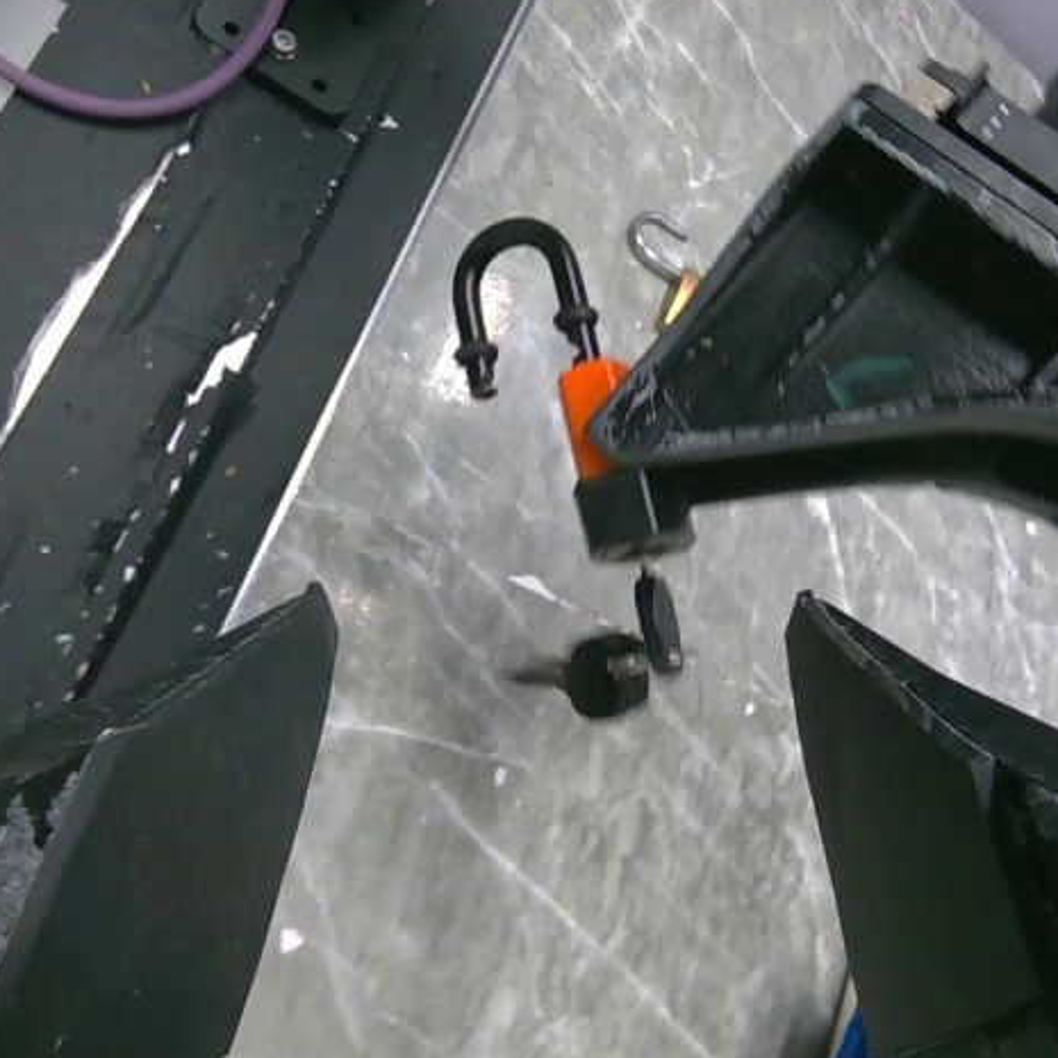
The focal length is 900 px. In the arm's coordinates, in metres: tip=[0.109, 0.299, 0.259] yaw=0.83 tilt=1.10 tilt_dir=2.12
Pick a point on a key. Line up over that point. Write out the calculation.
Key: pixel (658, 624)
Spot straight below the gripper: (295, 637)
Offset right in the image ≈ 0.041 m
Offset up in the image ≈ 0.001 m
Image right, in the arm's axes = (cos(yaw), sin(yaw)) = (cos(0.83), sin(0.83)) = (0.675, 0.738)
Image up, in the arm's axes = (-sin(yaw), cos(yaw)) = (-0.738, 0.675)
Move = offset right · image right + offset up · image up = 0.041 · (0.675, 0.738) + 0.001 · (-0.738, 0.675) = (0.027, 0.031) m
Goal = tip + move = (0.109, 0.299) + (0.027, 0.031) = (0.136, 0.330) m
Distance to move = √(0.027² + 0.031²) = 0.041 m
Lined up to begin with (within 0.02 m)? 0.041 ≥ 0.02, so no
